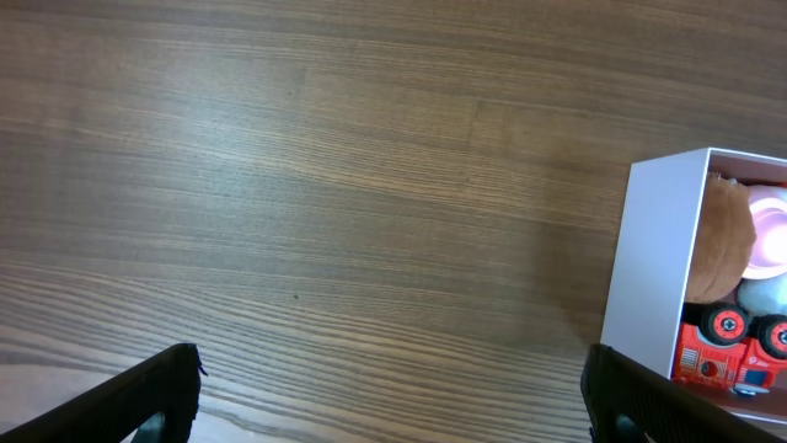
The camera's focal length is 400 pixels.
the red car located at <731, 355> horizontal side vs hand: right
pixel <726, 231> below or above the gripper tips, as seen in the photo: above
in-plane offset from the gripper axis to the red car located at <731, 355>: right 11 inches, then down 6 inches
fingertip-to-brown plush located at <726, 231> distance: 12 inches
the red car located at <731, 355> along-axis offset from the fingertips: 7 inches
